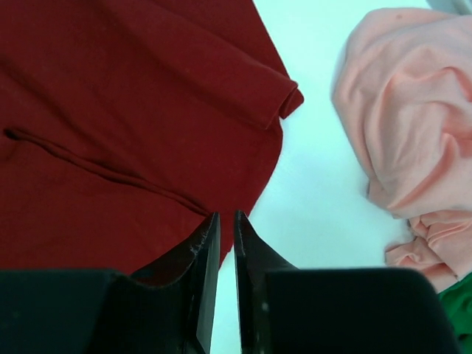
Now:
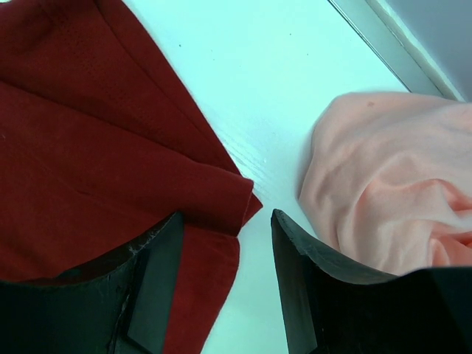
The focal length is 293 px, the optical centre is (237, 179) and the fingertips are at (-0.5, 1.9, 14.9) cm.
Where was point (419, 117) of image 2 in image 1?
[438, 21]
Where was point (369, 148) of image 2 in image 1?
[395, 45]
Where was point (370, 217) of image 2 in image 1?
[393, 104]
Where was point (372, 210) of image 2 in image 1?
[395, 98]
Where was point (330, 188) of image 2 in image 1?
[361, 83]
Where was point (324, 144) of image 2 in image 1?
[358, 47]
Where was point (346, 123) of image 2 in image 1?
[377, 31]
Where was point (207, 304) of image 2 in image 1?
[256, 178]
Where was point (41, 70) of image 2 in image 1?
out of view
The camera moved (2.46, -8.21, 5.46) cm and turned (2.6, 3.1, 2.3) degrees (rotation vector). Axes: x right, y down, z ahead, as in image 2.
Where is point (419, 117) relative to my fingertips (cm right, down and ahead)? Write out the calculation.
Same point in image 1: (438, 21)
Lens distortion: small
Without the rotation = (438, 21) rotated by (-2.6, -3.1, -2.3) degrees = (405, 36)
Disparity in y = 36 - 117 = -81 px
Pixels from centre = 36 - 179 = -143 px
Depth = (focal length * move down - pixels from centre * move ahead) / disparity = (293 * (-8.21) - (-143) * 5.46) / (-81) = (-2405.53 - (-780.78)) / (-81) = -1624.75 / (-81) = 20.1 cm
Right of the camera ≈ 12.7 cm
Down from the camera ≈ -4.3 cm
From the fingertips = (right, down, depth) - fingertips = (12.7, -4.3, 20.1) - (-0.5, 1.9, 14.9) = (13.2, -6.2, 5.2) cm
Between the fingers? no
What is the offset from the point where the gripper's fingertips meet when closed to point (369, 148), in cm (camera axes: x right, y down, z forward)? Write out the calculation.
Same point in image 1: (395, 45)
Lens distortion: small
Without the rotation = (395, 45) rotated by (-2.6, -3.1, -2.3) degrees = (367, 58)
Disparity in y = 58 - 148 = -90 px
Pixels from centre = 58 - 179 = -121 px
Depth = (focal length * move down - pixels from centre * move ahead) / disparity = (293 * (-8.21) - (-121) * 5.46) / (-90) = (-2405.53 - (-660.66)) / (-90) = -1744.87 / (-90) = 19.4 cm
Right of the camera = (x - centre x) * depth / focal length = (369 - 237) * 19.4 / 293 = 8.7 cm
Down from the camera = (y - centre y) * depth / focal length = (148 - 179) * 19.4 / 293 = -2.1 cm
From the fingertips = (right, down, depth) - fingertips = (8.7, -2.1, 19.4) - (-0.5, 1.9, 14.9) = (9.2, -4.0, 4.5) cm
Between the fingers? no
